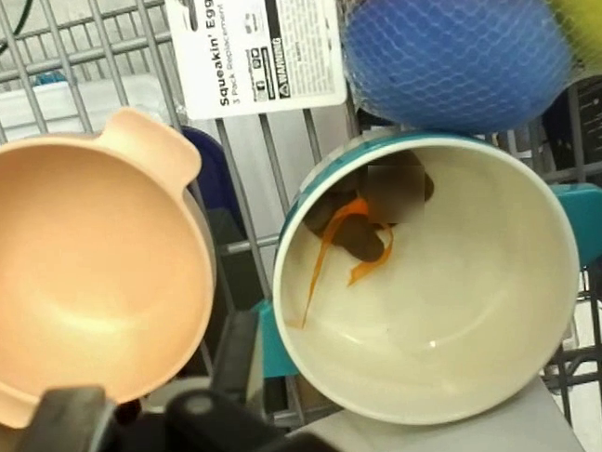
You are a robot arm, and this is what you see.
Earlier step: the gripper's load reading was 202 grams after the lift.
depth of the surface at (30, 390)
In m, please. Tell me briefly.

Approximately 0.300m.

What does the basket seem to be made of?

Metal wire

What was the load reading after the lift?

The load reading after the lift was 202 grams.

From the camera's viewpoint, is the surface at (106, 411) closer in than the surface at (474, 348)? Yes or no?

yes

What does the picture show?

A wire basket or cart holds a peach bowl, a white bowl with a small brown toy with an orange ribbon inside, and a netted pack of colourful squeaky egg toys.

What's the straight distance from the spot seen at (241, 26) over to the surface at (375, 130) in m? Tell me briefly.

It's about 0.070m.

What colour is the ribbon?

Orange

